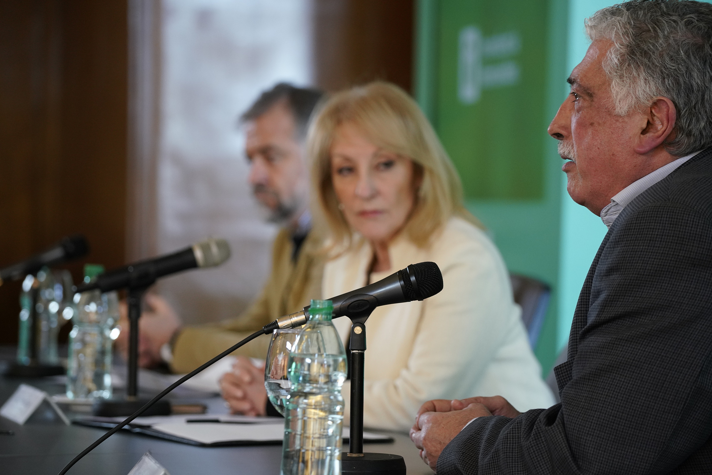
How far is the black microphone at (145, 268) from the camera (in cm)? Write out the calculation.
Opposite edges: (76, 291), (227, 243)
Real size across the line of sight: about 21.1 cm
Size in the image = sqrt((227 - 76)^2 + (291 - 243)^2) = 158 px
Focal length: about 4150 px
Distance from the camera = focal length * real size / size in the image = 4150 * 21.1 / 158 = 554.2 cm
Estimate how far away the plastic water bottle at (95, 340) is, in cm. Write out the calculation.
Opposite edges: (101, 264), (87, 398)
Real size across the line of sight: about 19.0 cm
Size in the image = sqrt((101 - 87)^2 + (398 - 264)^2) = 135 px
Distance from the camera = focal length * real size / size in the image = 4150 * 19.0 / 135 = 584.1 cm
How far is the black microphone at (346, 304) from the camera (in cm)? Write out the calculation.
Opposite edges: (264, 333), (436, 264)
Real size across the line of sight: about 22.1 cm
Size in the image = sqrt((436 - 264)^2 + (333 - 264)^2) = 185 px
Distance from the camera = focal length * real size / size in the image = 4150 * 22.1 / 185 = 495.8 cm
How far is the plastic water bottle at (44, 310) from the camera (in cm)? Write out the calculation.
Opposite edges: (47, 266), (42, 365)
Real size across the line of sight: about 17.6 cm
Size in the image = sqrt((47 - 42)^2 + (365 - 266)^2) = 99 px
Distance from the camera = focal length * real size / size in the image = 4150 * 17.6 / 99 = 737.8 cm
